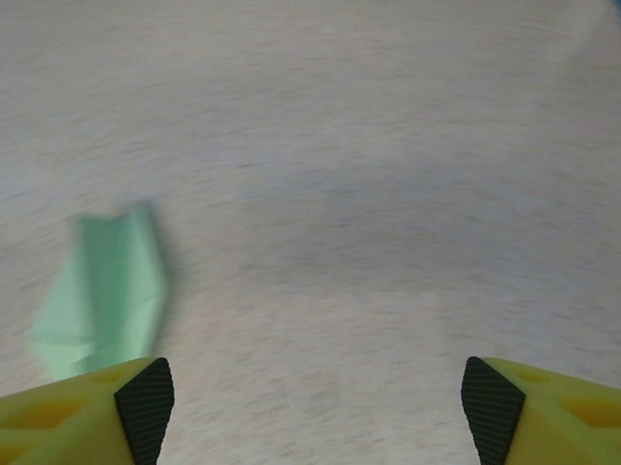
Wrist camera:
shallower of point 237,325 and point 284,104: point 237,325
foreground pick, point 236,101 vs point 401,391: point 401,391
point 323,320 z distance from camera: 28.8cm
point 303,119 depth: 36.0cm
